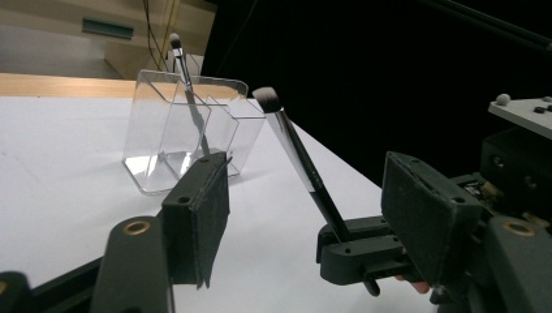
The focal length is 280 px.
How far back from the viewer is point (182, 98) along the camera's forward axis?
11.04 inches

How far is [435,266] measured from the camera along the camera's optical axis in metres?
0.074

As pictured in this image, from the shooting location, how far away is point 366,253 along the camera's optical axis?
0.132 metres

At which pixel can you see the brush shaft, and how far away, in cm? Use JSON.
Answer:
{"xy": [302, 162], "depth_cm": 11.1}

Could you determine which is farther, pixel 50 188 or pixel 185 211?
pixel 50 188

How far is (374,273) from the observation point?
5.34 inches

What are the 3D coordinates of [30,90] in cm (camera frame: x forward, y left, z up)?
(34.7, 30.3, 8.1)

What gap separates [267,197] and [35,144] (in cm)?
23.9

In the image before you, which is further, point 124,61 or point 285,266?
point 124,61

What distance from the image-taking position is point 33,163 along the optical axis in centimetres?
24.3

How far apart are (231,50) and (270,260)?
126.7 centimetres

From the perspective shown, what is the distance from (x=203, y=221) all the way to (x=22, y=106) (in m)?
0.340

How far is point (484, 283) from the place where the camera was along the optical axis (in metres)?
0.064

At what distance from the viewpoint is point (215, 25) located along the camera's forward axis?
4.613ft

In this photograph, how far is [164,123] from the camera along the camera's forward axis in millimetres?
230

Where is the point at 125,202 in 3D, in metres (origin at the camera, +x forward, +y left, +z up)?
(0.251, 0.133, -0.042)

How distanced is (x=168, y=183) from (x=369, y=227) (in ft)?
0.664

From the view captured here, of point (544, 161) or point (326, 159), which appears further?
point (326, 159)
